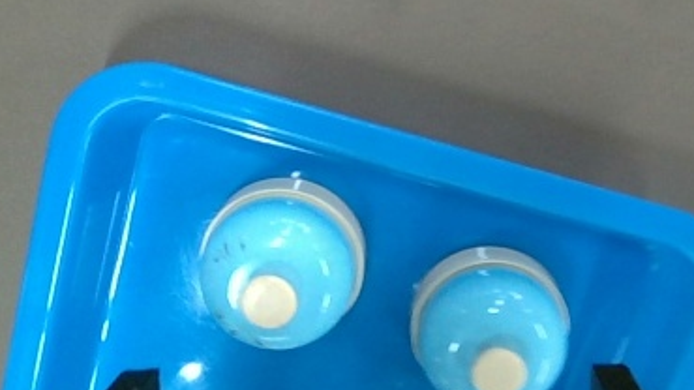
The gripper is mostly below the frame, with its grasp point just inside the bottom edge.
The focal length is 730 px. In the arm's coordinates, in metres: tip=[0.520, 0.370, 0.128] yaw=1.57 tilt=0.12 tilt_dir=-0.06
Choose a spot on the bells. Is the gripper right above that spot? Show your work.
Bells: at (282, 263)
Spot straight below the gripper: (396, 186)
Error right in the picture ≈ -0.039 m
Error up in the picture ≈ -0.013 m
Picture right, in the arm's axes = (cos(yaw), sin(yaw)) = (cos(1.57), sin(1.57)) = (0.001, 1.000)
Picture up, in the arm's axes = (-sin(yaw), cos(yaw)) = (-1.000, 0.001)
Move = error right × picture right + error up × picture up = -0.039 × (0.001, 1.000) + (-0.013) × (-1.000, 0.001) = (0.013, -0.039) m
Goal = tip + move = (0.520, 0.370) + (0.013, -0.039) = (0.533, 0.331) m
Distance to move = √(0.013² + (-0.039)²) = 0.041 m
Lined up (within 0.02 m)? 0.041 ≥ 0.02, so no
